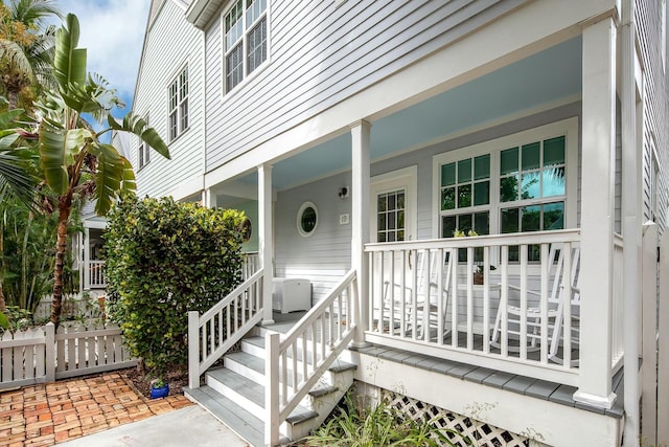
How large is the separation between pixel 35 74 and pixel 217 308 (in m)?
10.9

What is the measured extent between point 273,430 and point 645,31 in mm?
4925

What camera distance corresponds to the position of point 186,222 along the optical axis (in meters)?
4.78

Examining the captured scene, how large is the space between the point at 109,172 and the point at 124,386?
273 cm

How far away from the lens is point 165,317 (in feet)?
15.0

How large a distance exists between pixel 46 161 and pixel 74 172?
0.96m

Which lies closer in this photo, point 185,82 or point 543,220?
point 543,220

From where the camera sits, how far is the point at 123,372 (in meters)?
5.28

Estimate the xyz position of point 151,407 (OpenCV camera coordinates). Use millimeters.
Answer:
(-1952, 1957, 3963)

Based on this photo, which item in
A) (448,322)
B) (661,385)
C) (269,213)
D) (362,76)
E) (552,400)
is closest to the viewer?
(552,400)

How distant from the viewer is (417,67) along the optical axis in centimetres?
321

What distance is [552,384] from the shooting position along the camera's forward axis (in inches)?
97.1

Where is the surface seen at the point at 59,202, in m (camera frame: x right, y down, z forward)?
(-3.69, -0.28, 4.98)

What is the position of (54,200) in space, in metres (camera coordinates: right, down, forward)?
(-4.64, -0.38, 6.18)

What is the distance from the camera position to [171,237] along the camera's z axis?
4.61 metres

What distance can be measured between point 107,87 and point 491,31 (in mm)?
6336

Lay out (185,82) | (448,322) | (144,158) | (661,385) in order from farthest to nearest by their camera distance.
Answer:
(144,158)
(185,82)
(448,322)
(661,385)

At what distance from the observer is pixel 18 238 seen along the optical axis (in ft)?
23.9

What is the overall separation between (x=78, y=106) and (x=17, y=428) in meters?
3.57

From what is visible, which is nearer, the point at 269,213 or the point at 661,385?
the point at 661,385

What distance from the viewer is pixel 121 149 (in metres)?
21.5

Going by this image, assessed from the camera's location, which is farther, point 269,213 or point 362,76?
point 269,213

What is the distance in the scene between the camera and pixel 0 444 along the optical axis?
3195 mm
